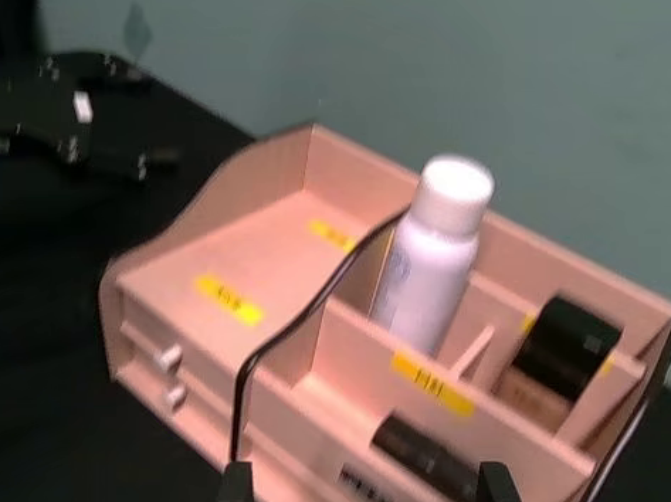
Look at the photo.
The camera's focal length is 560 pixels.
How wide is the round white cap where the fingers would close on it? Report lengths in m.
0.033 metres
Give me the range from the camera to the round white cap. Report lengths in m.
0.257 metres
